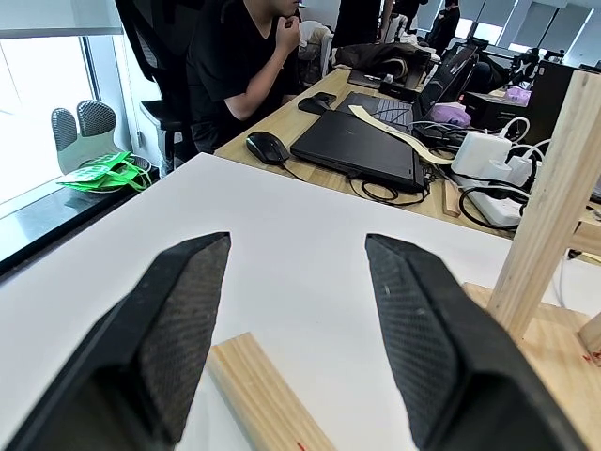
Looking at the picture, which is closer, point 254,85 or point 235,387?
point 235,387

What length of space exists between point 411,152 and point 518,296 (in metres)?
0.500

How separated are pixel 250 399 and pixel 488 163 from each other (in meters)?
0.580

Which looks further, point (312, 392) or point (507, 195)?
point (507, 195)

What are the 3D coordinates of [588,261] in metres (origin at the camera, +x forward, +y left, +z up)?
(0.456, -0.466, -0.047)

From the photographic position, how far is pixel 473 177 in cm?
56.7

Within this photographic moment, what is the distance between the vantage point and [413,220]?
461mm

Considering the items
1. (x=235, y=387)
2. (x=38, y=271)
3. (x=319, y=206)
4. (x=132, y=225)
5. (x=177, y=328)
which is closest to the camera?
(x=177, y=328)

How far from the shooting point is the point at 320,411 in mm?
221

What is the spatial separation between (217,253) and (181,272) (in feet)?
0.074

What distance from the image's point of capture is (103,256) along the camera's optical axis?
1.001 ft

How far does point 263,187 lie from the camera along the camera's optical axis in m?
0.471

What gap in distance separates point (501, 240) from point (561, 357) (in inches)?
9.26

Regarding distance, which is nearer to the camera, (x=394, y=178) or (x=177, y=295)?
(x=177, y=295)

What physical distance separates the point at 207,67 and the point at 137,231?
793 millimetres

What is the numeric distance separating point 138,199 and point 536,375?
43.6cm

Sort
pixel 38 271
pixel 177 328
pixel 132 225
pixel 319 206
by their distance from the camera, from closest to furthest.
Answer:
pixel 177 328, pixel 38 271, pixel 132 225, pixel 319 206

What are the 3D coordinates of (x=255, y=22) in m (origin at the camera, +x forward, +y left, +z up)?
(0.925, 0.137, 0.681)

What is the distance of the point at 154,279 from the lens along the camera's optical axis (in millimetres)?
65

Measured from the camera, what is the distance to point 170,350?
6.1 cm

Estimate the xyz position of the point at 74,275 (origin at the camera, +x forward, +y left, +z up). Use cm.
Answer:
(28.1, 22.0, -4.3)

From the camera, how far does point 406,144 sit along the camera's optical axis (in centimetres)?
71.8

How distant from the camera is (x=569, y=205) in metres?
0.200
